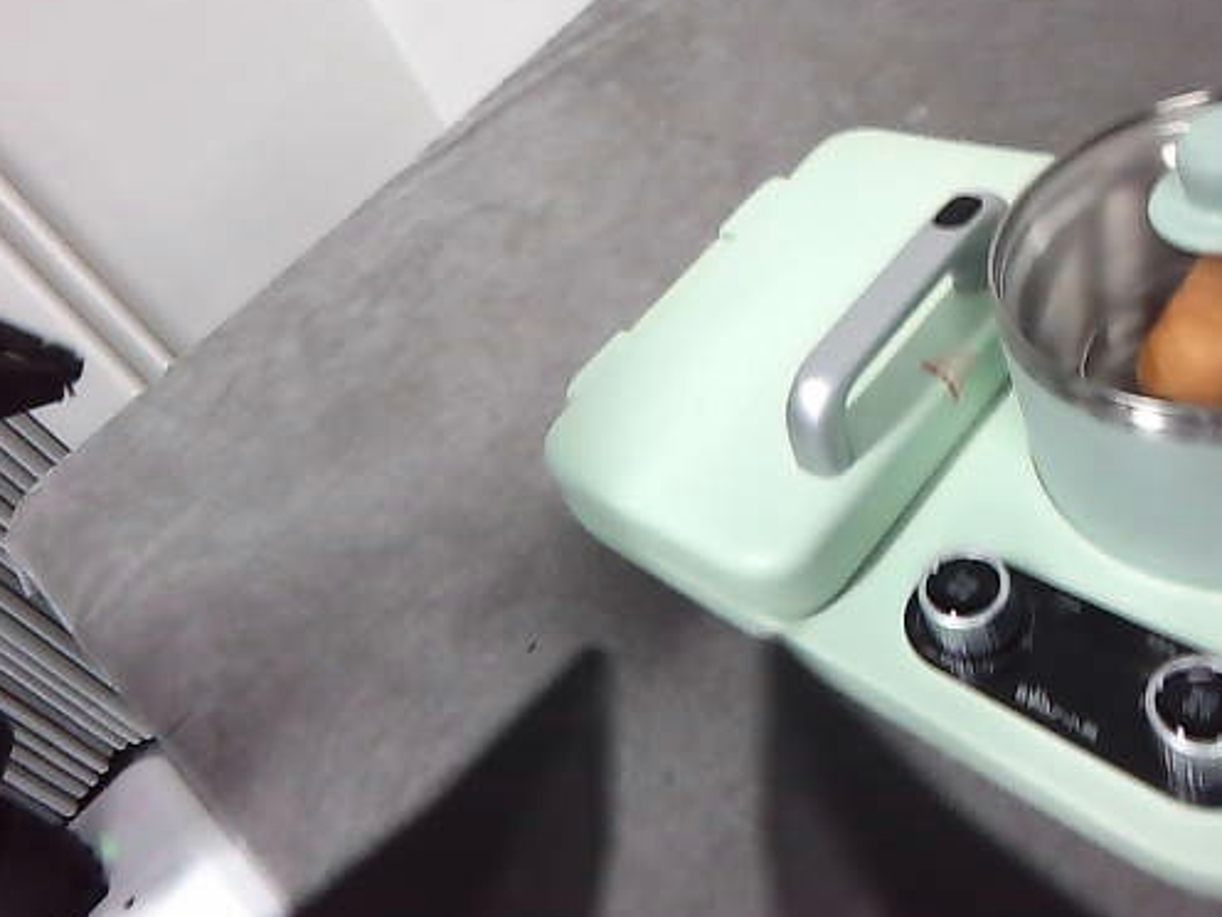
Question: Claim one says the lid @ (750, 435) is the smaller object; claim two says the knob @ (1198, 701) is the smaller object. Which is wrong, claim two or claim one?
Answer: Claim one.

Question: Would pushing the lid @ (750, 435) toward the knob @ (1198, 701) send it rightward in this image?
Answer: Yes.

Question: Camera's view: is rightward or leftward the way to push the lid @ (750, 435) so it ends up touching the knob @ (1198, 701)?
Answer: Rightward.

